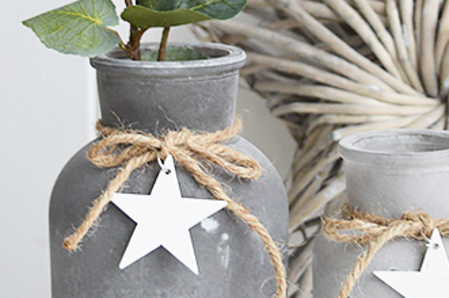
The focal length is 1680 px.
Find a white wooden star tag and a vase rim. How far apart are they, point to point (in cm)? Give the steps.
White wooden star tag: pixel (436, 293), depth ≈ 68.2 cm
Vase rim: pixel (174, 68), depth ≈ 68.5 cm
Difference in the image plane ≈ 14.0 cm
Depth difference = 68.5 − 68.2 = 0.3 cm
Distance = √(difference in the image plane² + depth difference²) = √(14.0² + 0.3²) = 14.0 cm
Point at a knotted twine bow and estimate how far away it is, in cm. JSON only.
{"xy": [417, 229], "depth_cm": 68.7}
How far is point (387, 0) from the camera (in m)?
0.897
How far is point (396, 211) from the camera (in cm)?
69.5
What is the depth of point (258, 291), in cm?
71.1
